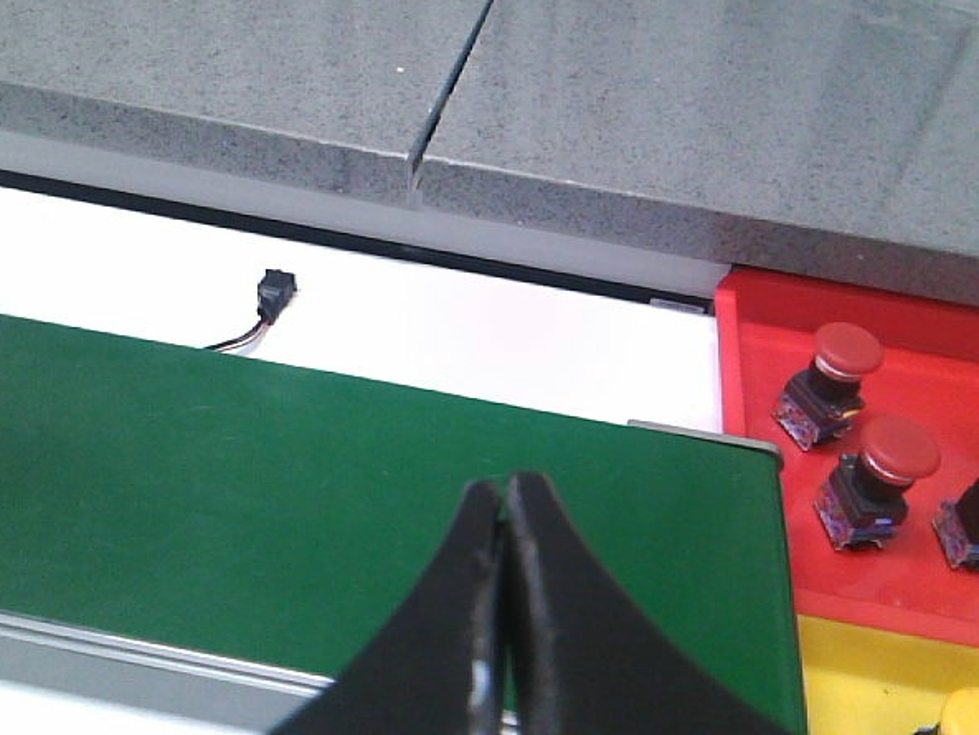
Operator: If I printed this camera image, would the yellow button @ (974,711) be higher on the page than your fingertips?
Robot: No.
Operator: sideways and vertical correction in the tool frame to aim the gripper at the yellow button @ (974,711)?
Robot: You'd move 18.0 centimetres to the right and 18.1 centimetres down.
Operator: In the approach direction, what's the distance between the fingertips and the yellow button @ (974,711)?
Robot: The yellow button @ (974,711): 14.6 centimetres.
